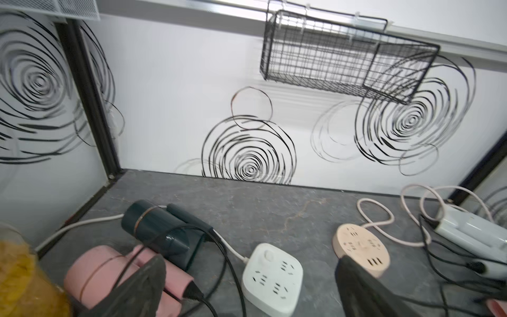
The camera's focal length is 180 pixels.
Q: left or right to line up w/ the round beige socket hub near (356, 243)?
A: Right.
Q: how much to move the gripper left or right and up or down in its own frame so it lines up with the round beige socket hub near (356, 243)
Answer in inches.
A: 9.3 in to the right; 9.8 in down.
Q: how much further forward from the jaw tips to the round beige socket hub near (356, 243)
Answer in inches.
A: Roughly 8.4 in.
